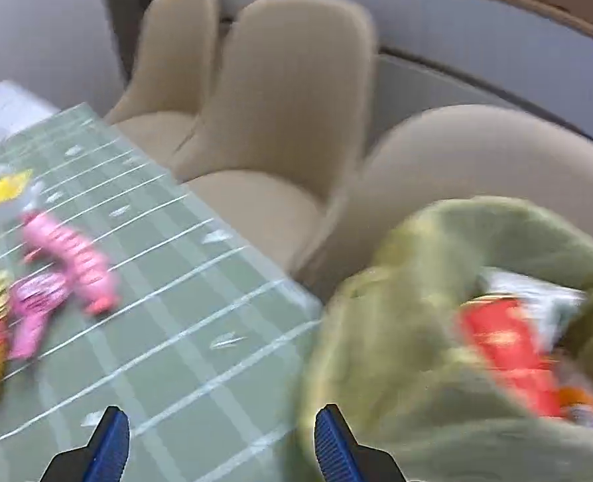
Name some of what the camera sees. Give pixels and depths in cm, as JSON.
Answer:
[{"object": "chair", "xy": [546, 160], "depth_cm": 29.0}, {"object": "bin bag", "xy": [426, 398], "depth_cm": 17.1}, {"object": "trash bag", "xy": [493, 372], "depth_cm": 15.6}]

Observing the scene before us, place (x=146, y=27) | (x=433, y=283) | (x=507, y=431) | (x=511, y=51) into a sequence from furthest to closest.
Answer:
(x=146, y=27) → (x=511, y=51) → (x=433, y=283) → (x=507, y=431)

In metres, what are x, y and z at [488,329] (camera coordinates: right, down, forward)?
(0.105, 0.042, 0.200)

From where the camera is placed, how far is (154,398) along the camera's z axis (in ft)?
0.745

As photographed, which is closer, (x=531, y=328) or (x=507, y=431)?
(x=507, y=431)

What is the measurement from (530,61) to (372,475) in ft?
2.619

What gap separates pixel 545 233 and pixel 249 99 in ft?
2.589

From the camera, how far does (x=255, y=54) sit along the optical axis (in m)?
0.882

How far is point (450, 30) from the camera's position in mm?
715

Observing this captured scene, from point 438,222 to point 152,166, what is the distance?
12.45 inches

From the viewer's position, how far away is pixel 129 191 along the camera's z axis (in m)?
0.398

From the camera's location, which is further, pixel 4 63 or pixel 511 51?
pixel 4 63

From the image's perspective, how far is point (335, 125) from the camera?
0.815m

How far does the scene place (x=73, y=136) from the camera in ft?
1.710

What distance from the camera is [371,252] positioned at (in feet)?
1.100

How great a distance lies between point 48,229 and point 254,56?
28.32 inches

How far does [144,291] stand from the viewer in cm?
29.5

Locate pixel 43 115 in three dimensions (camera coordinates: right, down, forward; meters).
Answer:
(-0.442, -0.252, 0.621)
